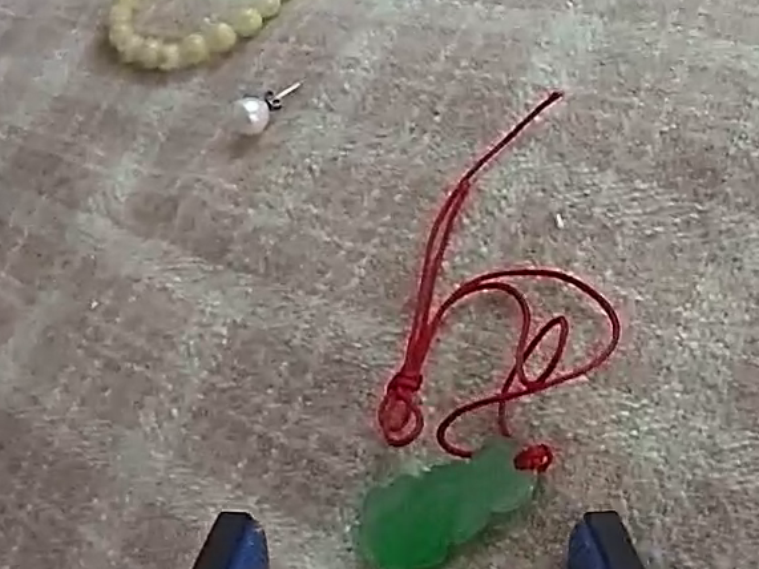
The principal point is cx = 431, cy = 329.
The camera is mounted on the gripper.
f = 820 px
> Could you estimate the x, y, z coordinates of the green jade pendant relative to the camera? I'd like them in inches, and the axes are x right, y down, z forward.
(0.0, 1.2, 5.1)
